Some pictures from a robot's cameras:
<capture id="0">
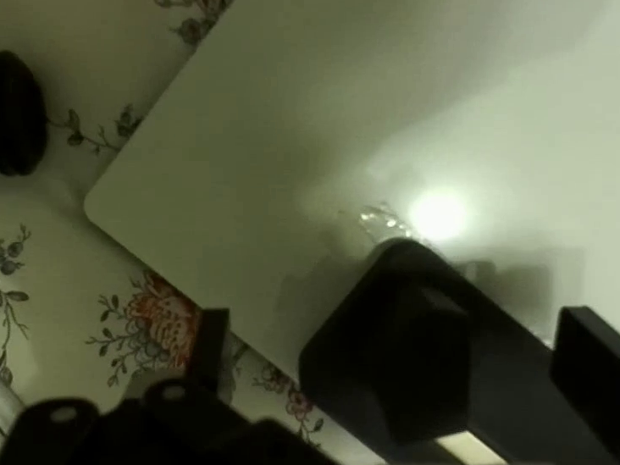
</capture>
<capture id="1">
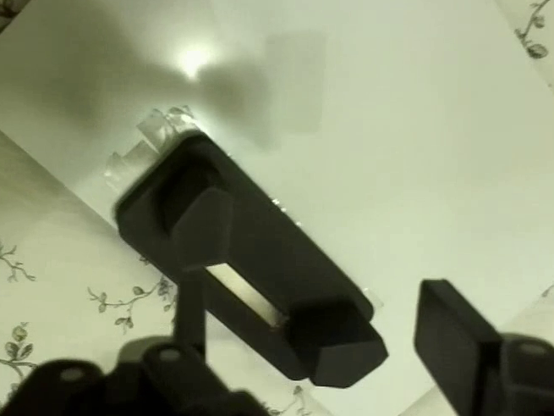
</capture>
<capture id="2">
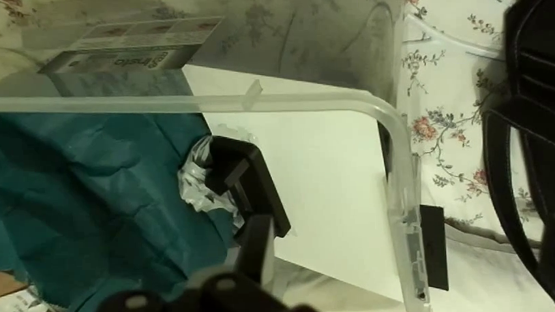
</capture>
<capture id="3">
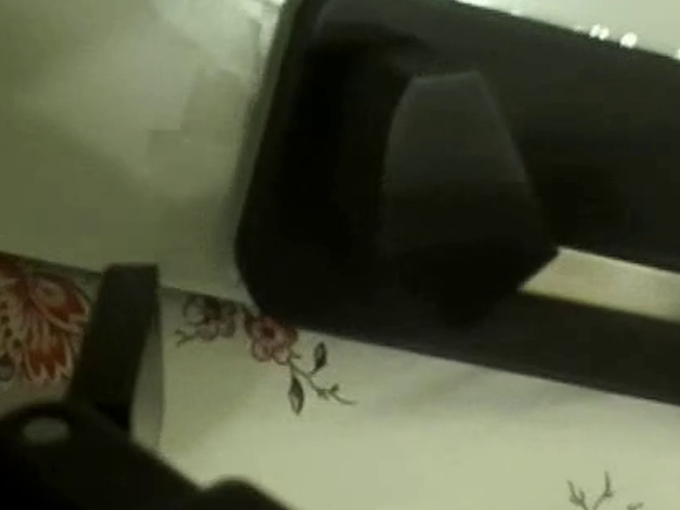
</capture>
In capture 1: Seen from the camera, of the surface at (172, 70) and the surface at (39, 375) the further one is the surface at (172, 70).
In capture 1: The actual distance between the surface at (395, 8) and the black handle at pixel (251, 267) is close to 14.2 cm.
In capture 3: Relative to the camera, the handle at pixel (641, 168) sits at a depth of 23.0 cm.
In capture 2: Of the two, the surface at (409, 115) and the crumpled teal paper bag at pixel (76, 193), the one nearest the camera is the crumpled teal paper bag at pixel (76, 193).
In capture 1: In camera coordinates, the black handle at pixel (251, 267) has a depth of 31.5 cm.
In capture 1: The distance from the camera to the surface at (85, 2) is 26.1 cm.
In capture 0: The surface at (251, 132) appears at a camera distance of 20.6 cm.
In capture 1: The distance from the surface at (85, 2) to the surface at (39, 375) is 19.6 cm.
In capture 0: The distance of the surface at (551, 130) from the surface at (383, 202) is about 6.0 cm.
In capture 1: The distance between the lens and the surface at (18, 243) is 28.6 cm.
